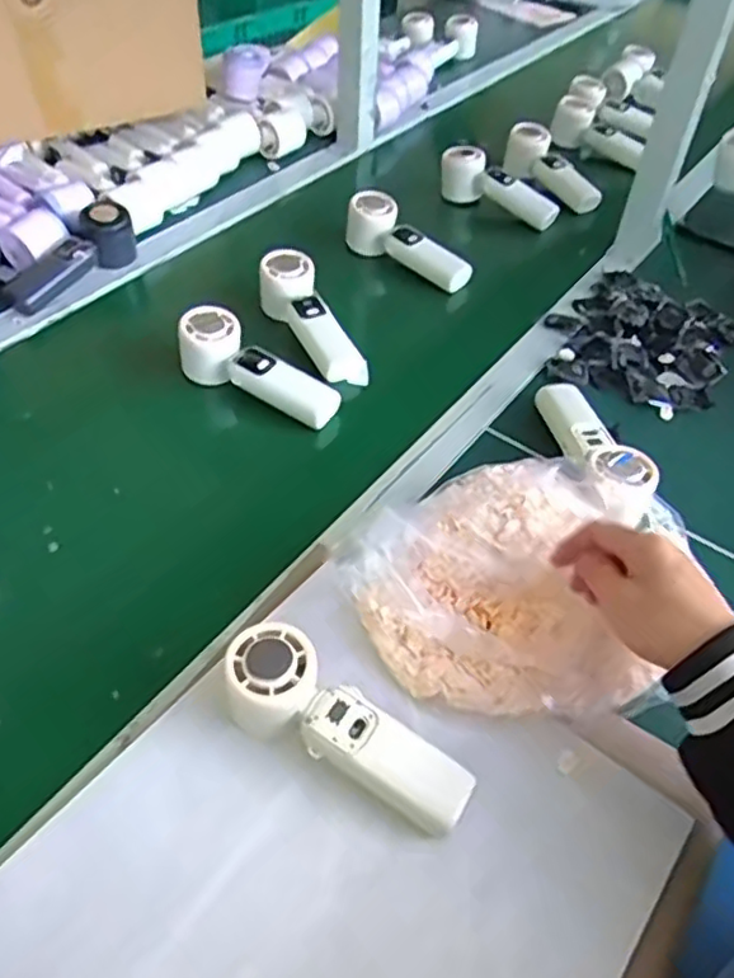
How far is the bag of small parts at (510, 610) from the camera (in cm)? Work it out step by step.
Opposite edges: (355, 526), (635, 526)
Real span: about 20.1 cm
Span in pixels = 635 - 355 = 280 px
Focal length: about 740 px
Distance = focal length * real span / span in pixels = 740 * 20.1 / 280 = 53.1 cm
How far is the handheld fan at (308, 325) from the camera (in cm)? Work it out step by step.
Opposite edges: (268, 251), (340, 383)
Real span: about 15.5 cm
Span in pixels = sqrt((340 - 268)^2 + (383 - 251)^2) = 150 px
Distance = focal length * real span / span in pixels = 740 * 15.5 / 150 = 76.5 cm
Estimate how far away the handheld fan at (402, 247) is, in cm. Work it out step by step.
Opposite edges: (347, 213), (472, 267)
Real span: about 15.8 cm
Span in pixels = sqrt((472 - 347)^2 + (267 - 213)^2) = 136 px
Distance = focal length * real span / span in pixels = 740 * 15.8 / 136 = 86.0 cm
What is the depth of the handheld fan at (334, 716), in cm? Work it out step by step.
Opposite edges: (231, 642), (453, 828)
Real span: about 17.8 cm
Span in pixels = sqrt((453 - 231)^2 + (828 - 642)^2) = 290 px
Distance = focal length * real span / span in pixels = 740 * 17.8 / 290 = 45.4 cm
